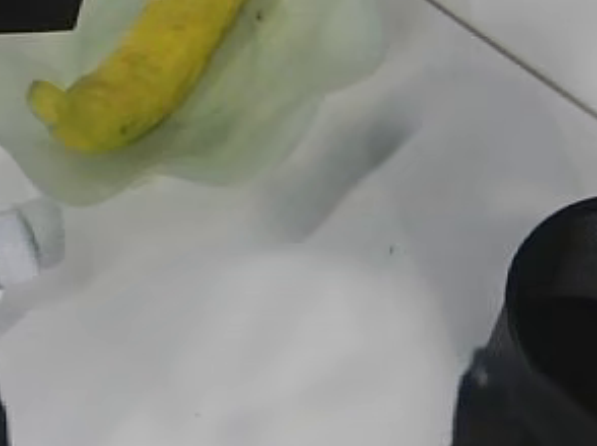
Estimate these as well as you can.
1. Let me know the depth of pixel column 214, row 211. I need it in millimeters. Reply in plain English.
The camera sees pixel column 214, row 211 at a depth of 466 millimeters.
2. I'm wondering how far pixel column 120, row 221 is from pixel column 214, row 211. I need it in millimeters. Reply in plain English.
Straight-line distance, pixel column 214, row 211 to pixel column 120, row 221: 45 millimeters.
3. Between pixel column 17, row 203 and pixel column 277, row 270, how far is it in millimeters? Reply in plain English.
The straight-line distance between pixel column 277, row 270 and pixel column 17, row 203 is 130 millimeters.
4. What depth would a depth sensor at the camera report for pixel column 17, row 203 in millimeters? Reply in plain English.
Pixel column 17, row 203 is at a depth of 471 millimeters.
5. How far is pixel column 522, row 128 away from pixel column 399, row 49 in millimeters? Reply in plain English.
The segment joining pixel column 522, row 128 and pixel column 399, row 49 has a length of 73 millimeters.
